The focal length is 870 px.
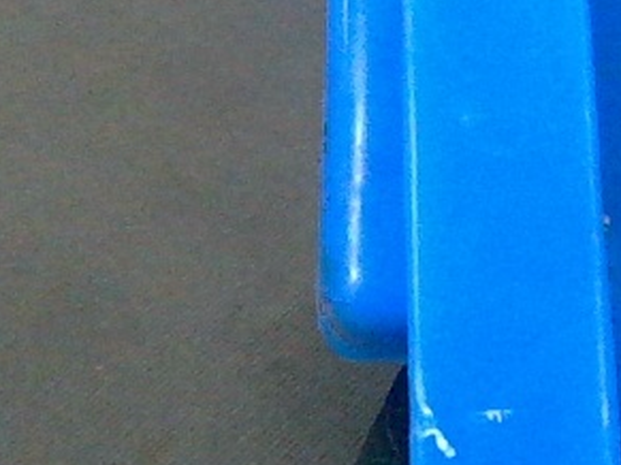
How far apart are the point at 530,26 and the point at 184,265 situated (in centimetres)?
30.1

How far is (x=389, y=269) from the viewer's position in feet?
0.250

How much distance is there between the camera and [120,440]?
13.56 inches

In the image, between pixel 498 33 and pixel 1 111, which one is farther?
pixel 1 111

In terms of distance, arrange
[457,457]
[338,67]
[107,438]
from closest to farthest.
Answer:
1. [457,457]
2. [338,67]
3. [107,438]

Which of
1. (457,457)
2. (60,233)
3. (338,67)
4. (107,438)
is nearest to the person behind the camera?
(457,457)

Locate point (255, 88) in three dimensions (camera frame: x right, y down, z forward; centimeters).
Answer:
(-2.6, -7.0, 42.0)

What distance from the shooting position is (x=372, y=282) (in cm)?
7.6

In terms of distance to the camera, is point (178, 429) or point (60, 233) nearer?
point (178, 429)

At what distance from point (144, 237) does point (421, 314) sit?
31.2cm

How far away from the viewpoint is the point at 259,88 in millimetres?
420

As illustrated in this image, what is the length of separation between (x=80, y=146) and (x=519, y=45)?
45.5 centimetres

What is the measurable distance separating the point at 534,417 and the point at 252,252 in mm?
297

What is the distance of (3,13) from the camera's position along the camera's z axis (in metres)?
0.461

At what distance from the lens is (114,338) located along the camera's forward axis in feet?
1.252

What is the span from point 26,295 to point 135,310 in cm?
4.7

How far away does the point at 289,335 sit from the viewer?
0.395 m

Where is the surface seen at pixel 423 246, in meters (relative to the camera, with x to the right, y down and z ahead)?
(0.009, 0.001, 0.065)

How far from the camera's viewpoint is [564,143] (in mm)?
65

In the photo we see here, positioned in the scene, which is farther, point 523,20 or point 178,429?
point 178,429

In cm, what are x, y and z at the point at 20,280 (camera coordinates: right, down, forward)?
(-12.1, 2.0, 38.0)

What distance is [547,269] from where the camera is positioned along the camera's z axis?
6.3 centimetres
